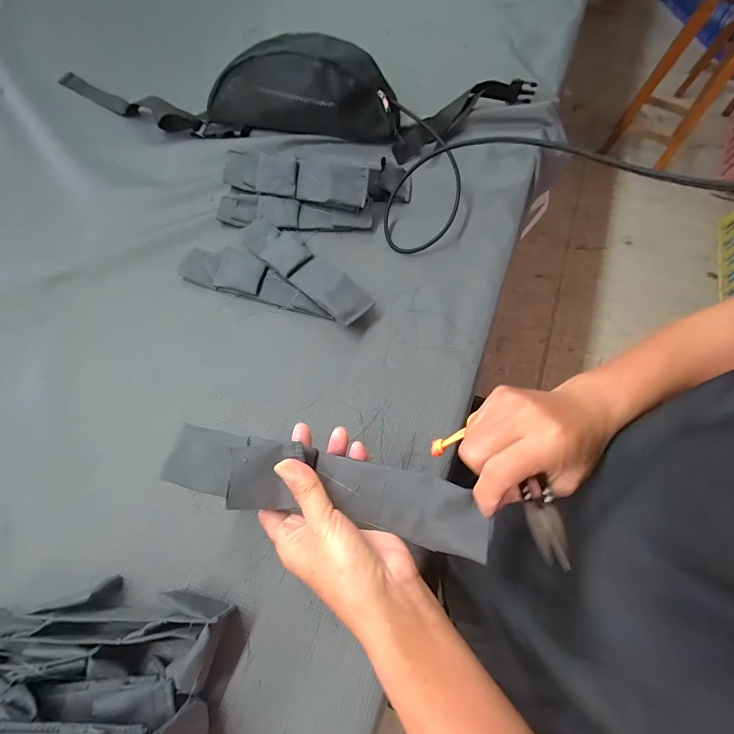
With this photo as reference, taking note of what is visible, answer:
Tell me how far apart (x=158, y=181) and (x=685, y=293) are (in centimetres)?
183.4

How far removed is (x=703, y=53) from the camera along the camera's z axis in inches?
72.06

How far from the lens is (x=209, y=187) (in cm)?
52.2

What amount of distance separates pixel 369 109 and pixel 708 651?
0.624 metres

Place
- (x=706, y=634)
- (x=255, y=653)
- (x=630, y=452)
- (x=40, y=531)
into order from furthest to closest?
(x=40, y=531) → (x=255, y=653) → (x=630, y=452) → (x=706, y=634)

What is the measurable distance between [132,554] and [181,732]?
14.2cm

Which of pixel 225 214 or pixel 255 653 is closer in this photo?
pixel 255 653

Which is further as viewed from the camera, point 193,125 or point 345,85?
point 193,125

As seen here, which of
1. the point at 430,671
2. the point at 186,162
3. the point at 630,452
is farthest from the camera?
the point at 186,162

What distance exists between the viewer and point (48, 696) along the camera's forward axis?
0.871 feet

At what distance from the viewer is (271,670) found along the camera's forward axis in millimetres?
295

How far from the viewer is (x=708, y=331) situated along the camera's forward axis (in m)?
0.289

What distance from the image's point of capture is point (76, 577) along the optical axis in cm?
32.1

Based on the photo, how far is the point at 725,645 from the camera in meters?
0.144

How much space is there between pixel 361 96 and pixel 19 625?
65.8 cm

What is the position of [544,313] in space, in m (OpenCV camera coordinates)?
(0.678, -0.205, 1.406)

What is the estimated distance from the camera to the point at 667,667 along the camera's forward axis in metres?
0.159

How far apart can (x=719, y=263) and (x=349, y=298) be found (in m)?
1.872

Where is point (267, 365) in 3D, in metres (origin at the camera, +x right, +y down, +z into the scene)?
(-0.113, -0.002, 0.417)

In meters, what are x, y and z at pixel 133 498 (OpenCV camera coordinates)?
(-0.228, 0.128, 0.358)

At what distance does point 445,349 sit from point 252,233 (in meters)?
0.283

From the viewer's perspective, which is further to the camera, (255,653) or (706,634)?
(255,653)

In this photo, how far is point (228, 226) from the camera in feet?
1.570
